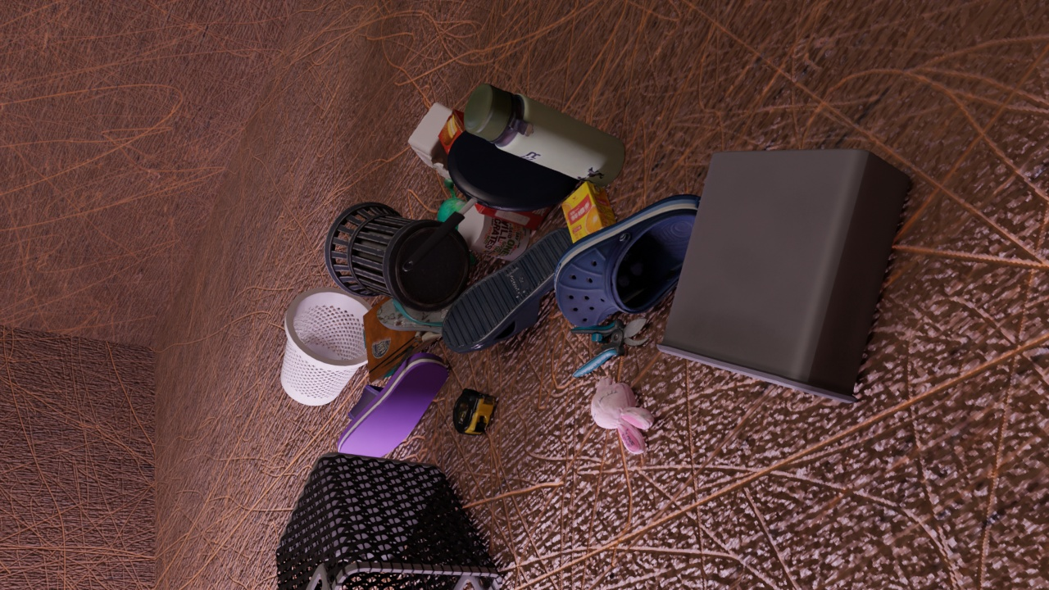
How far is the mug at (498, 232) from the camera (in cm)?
120.8
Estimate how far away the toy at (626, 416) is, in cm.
92.4
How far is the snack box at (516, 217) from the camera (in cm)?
121.5
